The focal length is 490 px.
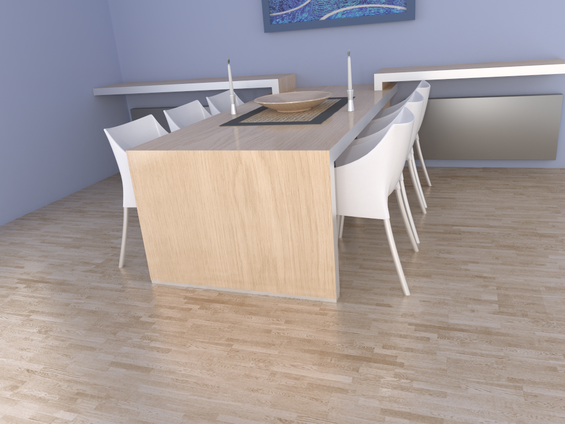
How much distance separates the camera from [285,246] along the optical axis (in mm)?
2240

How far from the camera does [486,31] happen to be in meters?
3.72

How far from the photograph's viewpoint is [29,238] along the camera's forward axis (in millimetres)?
3373

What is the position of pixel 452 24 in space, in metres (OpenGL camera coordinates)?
(1.31, 1.45, -3.78)

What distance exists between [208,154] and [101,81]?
296 cm

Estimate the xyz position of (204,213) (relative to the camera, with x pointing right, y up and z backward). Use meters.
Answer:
(-0.37, -0.01, -2.32)

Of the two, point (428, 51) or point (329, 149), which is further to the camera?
point (428, 51)

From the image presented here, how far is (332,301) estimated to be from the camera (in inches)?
89.1

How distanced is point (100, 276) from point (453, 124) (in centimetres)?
290

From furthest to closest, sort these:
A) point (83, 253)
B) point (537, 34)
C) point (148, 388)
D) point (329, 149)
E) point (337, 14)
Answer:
point (337, 14) > point (537, 34) > point (83, 253) > point (329, 149) > point (148, 388)

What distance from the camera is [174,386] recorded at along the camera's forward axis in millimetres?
1801

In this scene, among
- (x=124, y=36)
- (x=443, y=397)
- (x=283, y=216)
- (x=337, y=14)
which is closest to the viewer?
(x=443, y=397)

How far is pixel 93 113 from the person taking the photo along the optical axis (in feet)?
14.9

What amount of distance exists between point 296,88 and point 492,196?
185cm

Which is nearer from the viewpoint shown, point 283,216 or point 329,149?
point 329,149

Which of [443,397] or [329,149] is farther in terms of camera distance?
[329,149]

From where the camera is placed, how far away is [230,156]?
217 centimetres

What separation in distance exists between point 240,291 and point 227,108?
193 cm

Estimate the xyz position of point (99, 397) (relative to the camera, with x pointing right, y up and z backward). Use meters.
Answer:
(-0.67, -0.67, -1.78)

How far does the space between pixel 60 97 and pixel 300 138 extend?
110 inches

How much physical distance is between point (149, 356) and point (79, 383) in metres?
0.27

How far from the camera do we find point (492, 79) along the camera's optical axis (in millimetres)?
3825

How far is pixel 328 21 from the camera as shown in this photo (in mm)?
4002
